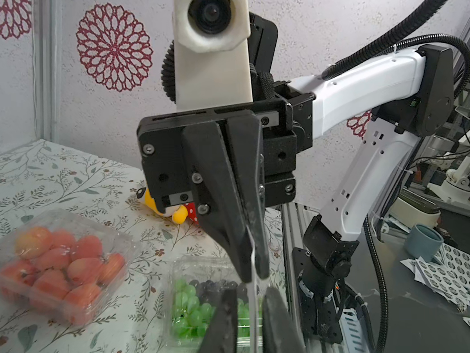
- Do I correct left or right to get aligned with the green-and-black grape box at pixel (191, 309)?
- Left.
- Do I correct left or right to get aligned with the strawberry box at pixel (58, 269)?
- Left.
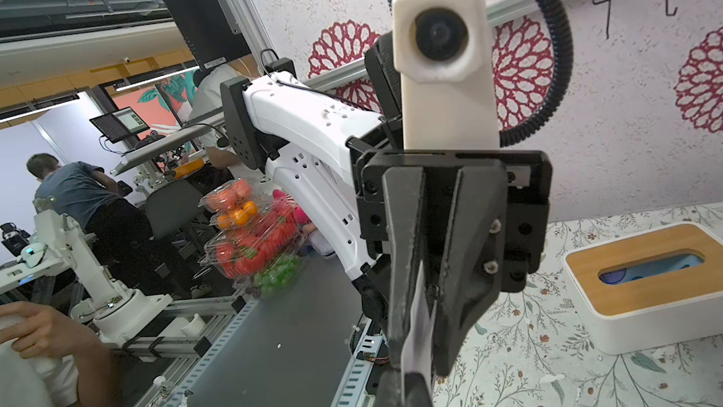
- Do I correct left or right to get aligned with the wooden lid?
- Right.
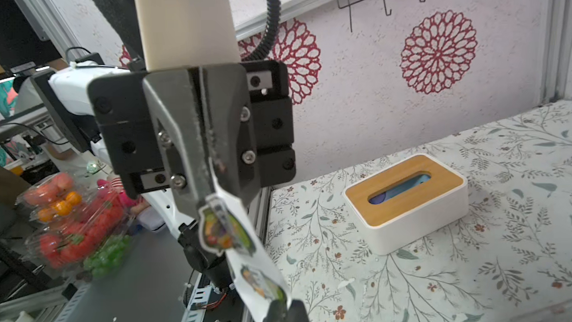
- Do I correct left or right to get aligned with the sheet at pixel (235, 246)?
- Left.
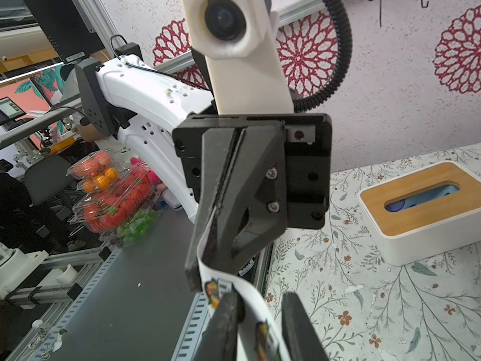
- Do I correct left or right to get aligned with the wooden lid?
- Right.
